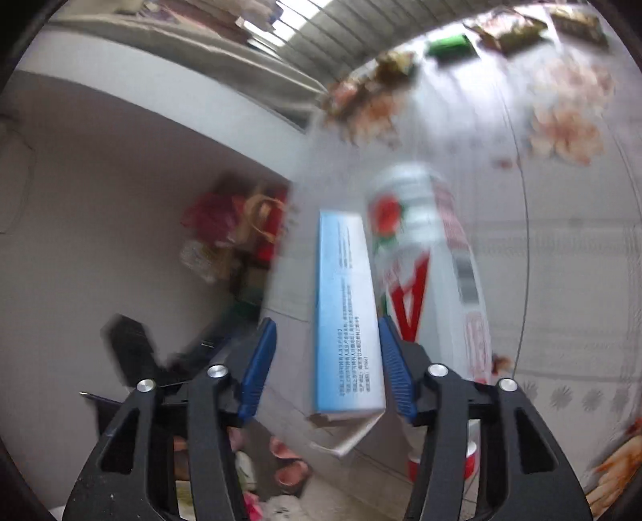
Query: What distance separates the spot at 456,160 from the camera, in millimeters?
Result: Approximately 234 millimeters.
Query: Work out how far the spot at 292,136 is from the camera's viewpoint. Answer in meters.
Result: 1.080 meters.
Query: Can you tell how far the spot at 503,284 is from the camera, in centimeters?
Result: Looks like 16.6 centimeters.
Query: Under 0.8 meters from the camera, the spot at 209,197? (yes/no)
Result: No
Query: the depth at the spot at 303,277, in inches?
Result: Roughly 15.8 inches from the viewpoint.
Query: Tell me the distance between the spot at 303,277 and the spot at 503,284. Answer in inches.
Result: roughly 11.8 inches
